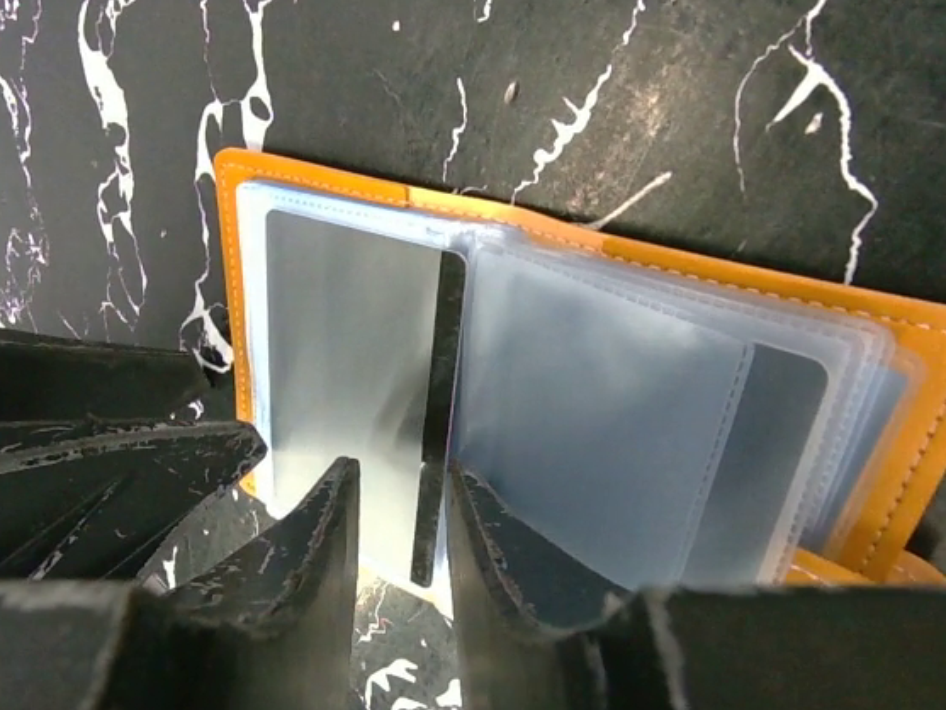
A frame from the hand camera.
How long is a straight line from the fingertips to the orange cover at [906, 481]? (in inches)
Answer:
4
